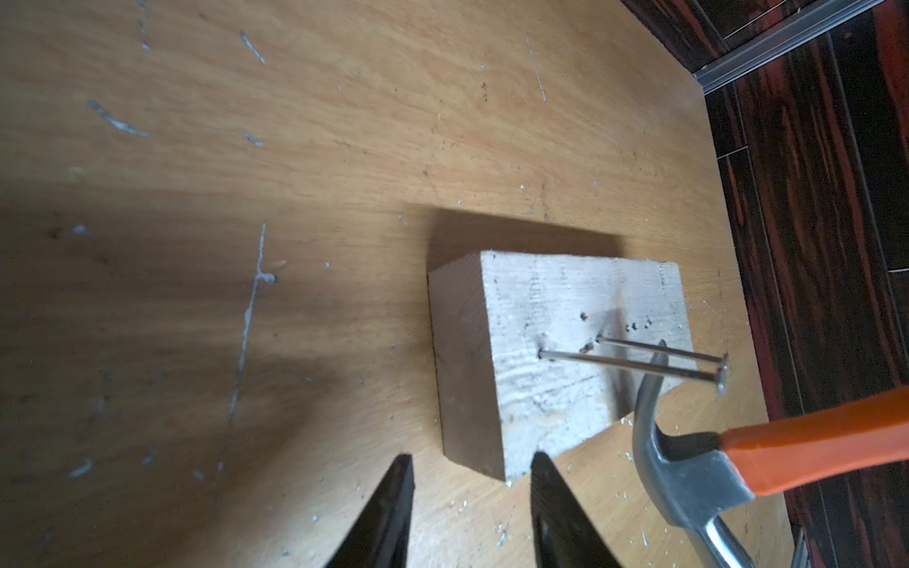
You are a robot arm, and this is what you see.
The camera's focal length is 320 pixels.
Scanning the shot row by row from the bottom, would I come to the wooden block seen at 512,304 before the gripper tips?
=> no
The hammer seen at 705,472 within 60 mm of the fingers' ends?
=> no
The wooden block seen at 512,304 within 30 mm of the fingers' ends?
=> no
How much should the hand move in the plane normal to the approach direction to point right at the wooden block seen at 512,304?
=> 20 mm right, 24 mm up
